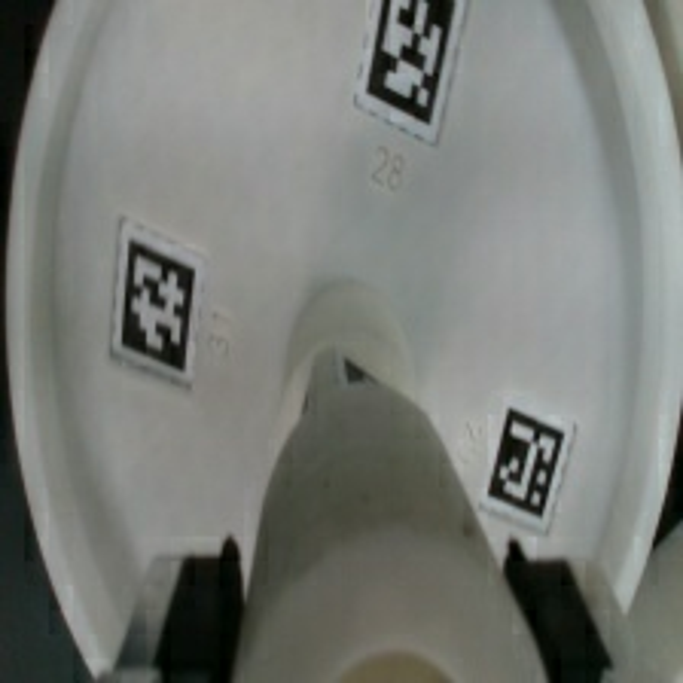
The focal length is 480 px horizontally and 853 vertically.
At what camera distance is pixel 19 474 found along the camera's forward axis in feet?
0.55

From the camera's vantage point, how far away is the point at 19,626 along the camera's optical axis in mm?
180

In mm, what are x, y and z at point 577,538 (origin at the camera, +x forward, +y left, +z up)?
(172, -82, -40)

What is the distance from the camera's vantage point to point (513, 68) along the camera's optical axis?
0.462 feet

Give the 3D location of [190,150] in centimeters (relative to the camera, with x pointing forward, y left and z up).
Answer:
(14.4, 4.6, 3.1)

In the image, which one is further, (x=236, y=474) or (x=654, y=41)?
(x=236, y=474)

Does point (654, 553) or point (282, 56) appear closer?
point (282, 56)

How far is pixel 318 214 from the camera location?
0.15 meters

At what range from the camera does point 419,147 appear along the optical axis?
145mm

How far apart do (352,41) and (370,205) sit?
28 millimetres

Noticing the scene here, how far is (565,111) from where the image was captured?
14.3cm

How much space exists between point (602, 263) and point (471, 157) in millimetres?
47

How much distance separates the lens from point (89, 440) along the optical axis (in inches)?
6.31

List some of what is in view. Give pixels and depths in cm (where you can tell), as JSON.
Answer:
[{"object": "disc", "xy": [214, 169], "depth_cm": 14.5}, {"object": "leg", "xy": [382, 519]}]

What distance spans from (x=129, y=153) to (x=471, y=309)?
0.11 meters

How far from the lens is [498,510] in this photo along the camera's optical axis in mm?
170

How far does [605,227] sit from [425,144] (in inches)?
2.30

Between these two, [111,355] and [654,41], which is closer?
[654,41]
